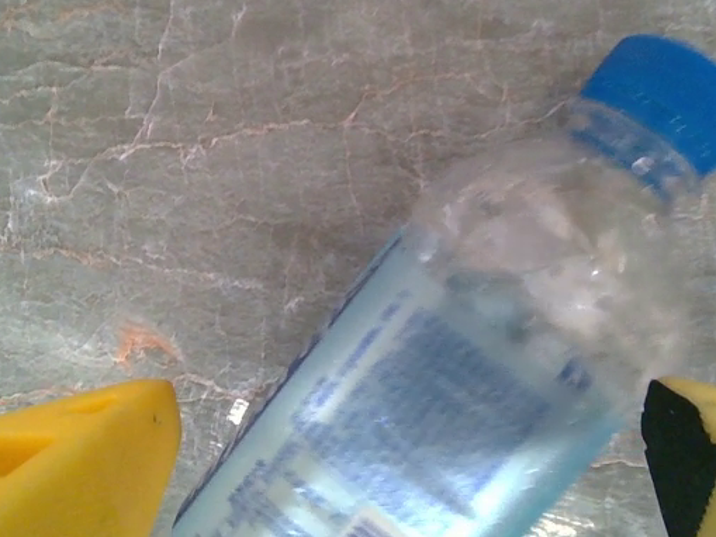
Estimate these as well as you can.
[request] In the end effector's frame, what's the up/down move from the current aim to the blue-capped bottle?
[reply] Down 0.7 cm.
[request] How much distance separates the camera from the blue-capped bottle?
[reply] Roughly 9.8 cm.
